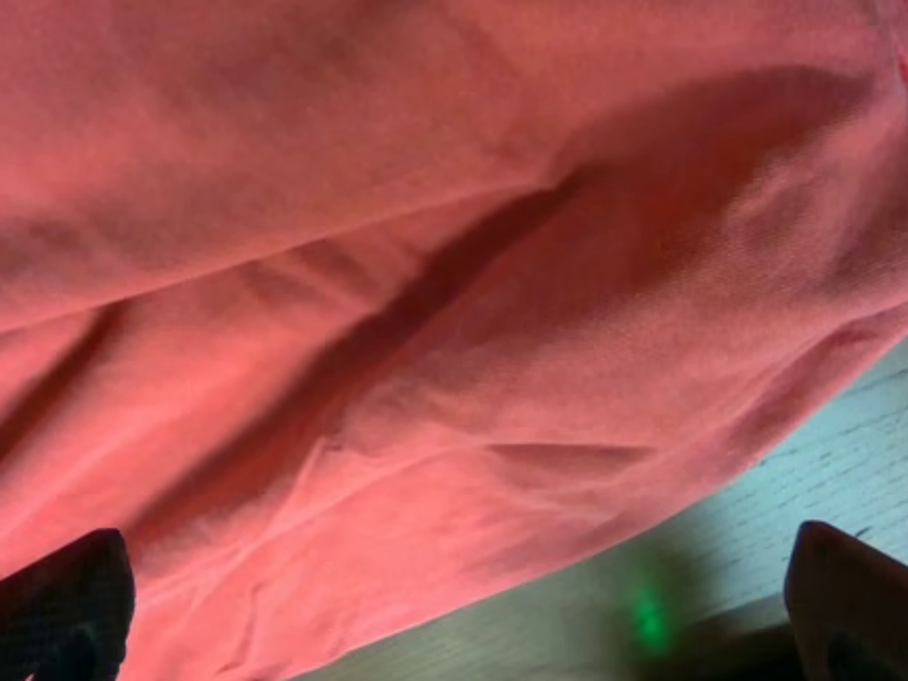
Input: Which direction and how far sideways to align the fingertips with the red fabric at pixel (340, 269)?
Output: Left: 31 mm.
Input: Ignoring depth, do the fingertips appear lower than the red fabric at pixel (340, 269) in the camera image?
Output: Yes.
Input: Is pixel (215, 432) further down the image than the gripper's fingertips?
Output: No.
